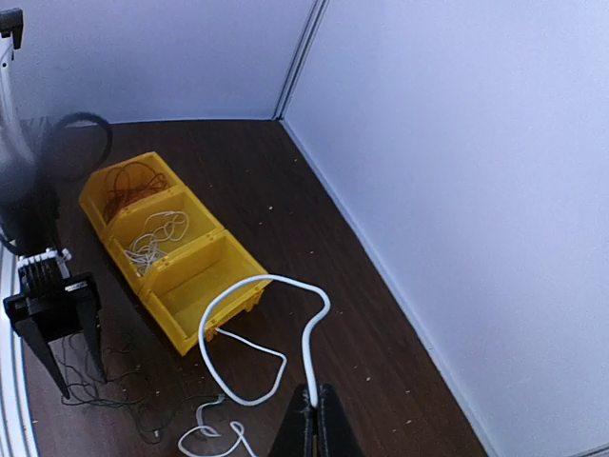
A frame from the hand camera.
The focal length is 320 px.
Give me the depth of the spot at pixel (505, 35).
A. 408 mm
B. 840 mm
A

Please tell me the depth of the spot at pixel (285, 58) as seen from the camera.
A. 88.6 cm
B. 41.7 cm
A

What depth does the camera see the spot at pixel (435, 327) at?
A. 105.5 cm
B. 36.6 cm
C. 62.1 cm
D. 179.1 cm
C

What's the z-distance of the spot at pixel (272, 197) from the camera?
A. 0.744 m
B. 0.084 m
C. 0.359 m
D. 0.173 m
A

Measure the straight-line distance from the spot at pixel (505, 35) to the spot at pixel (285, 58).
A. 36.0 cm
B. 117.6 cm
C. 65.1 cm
C

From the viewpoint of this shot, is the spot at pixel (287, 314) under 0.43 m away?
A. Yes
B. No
B

